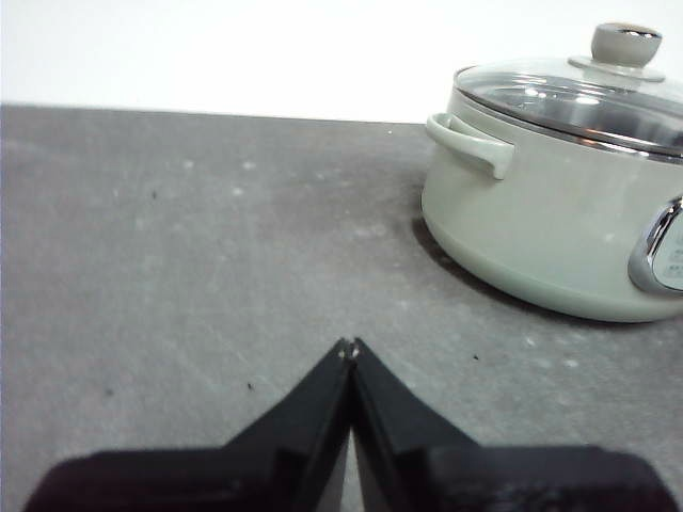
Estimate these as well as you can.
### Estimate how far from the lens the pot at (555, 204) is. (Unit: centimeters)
31.5 cm.

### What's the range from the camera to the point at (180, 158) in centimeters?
54.5 cm.

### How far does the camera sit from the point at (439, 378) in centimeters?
30.0 cm.

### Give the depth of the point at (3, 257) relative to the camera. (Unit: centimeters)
34.7 cm.

